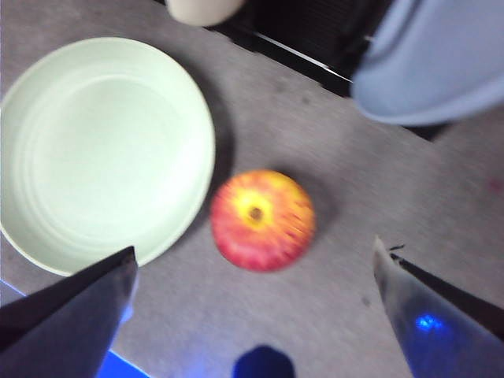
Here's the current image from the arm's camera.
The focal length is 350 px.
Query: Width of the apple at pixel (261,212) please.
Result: Roughly 0.069 meters.
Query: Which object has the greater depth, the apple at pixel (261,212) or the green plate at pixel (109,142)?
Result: The green plate.
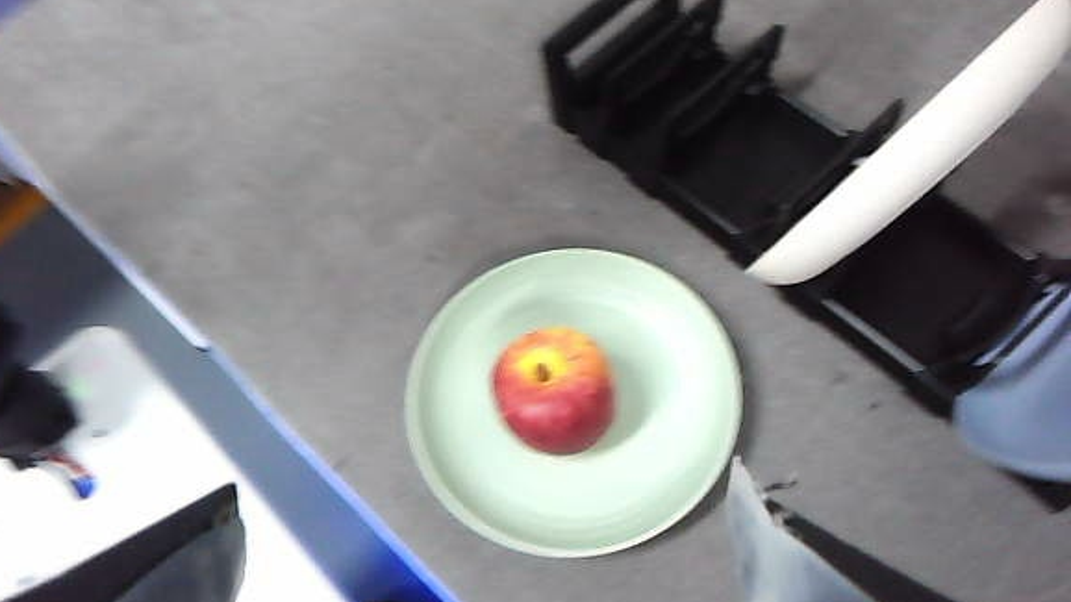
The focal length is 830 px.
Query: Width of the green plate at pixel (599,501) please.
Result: Roughly 0.201 meters.
